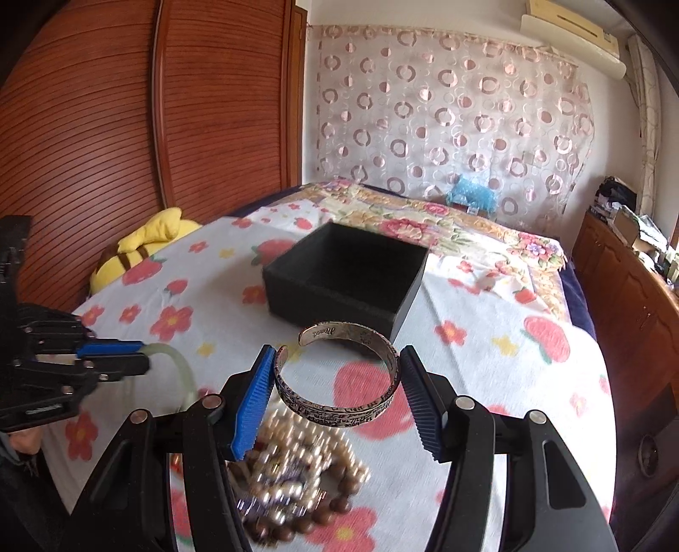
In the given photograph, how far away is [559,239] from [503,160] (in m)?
0.77

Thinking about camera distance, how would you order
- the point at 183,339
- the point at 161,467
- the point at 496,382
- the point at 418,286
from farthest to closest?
1. the point at 418,286
2. the point at 183,339
3. the point at 496,382
4. the point at 161,467

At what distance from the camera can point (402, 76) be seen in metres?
1.46

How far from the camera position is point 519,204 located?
1.55 metres

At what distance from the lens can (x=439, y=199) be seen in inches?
74.90

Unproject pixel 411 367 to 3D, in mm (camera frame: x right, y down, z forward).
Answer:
(30, 33, 99)

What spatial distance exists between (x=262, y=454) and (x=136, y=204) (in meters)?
0.93

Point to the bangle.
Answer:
(180, 361)

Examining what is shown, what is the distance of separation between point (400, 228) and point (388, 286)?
863 mm

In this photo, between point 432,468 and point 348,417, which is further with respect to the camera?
point 432,468

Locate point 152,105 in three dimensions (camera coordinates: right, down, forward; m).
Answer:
(-0.611, -0.594, 0.537)

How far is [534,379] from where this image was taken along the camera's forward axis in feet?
0.64

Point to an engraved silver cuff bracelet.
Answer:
(338, 412)

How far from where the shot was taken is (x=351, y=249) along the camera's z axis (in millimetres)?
316

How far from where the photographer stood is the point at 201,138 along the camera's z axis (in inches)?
30.69

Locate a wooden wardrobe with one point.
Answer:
[127, 127]

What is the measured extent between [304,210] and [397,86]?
1393 millimetres

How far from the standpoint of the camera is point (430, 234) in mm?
1071

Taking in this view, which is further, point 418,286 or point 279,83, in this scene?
point 279,83

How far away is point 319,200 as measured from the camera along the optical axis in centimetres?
120.6
